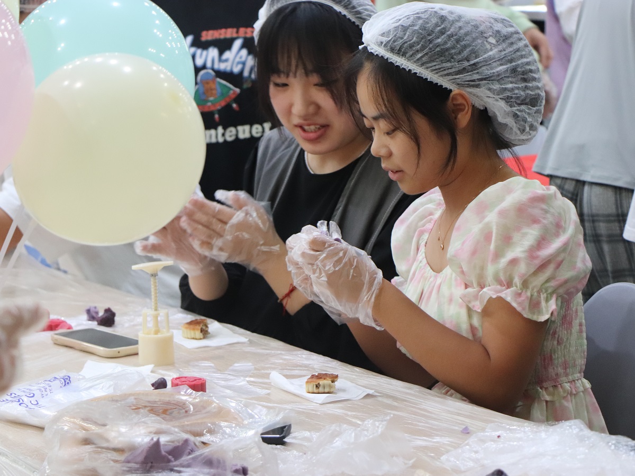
> Need depth of pixel [278, 60] from the camera. Use meters. Round it.
2.0m
> From where this photo was taken, how far away is pixel [501, 144]? Use meters. Round it.
1.8m
> Kindly provide the distance between the white paper napkin near [320, 399] and the yellow balloon near [110, 150]. Use meters. Round it.
0.5m
> Given the yellow balloon near [110, 150] and the gold necklace, return the one closer to the camera.
the yellow balloon
> Would the white paper napkin near [320, 399] be more than 3m from the camera in this shot? Answer yes or no.
no
> Please report the distance between the lens and the white smartphone. Use meters. Round it.
1.8m
> What's the camera's distance to the pink floral dress near [514, 270]? Use meters. Round it.
1.6m
